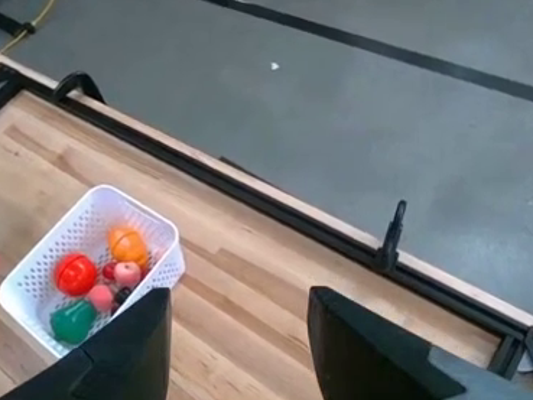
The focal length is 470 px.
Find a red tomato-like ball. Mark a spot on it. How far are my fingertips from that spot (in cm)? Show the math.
Where the fingertips would meet: pixel (247, 307), depth ≈ 10.9 cm
Red tomato-like ball: pixel (74, 270), depth ≈ 58.9 cm
Forward = object depth - fingertip depth = 58.9 - 10.9 = 48.0 cm
Right of the fingertips ≈ -17.1 cm
Down from the fingertips ≈ 3.6 cm
Distance = sqrt(forward^2 + right^2 + down^2) = sqrt(48.0^2 + (-17.1)^2 + 3.6^2) = 51.1 cm
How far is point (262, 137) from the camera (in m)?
1.85
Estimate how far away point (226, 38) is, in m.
2.20
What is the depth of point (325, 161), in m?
1.75
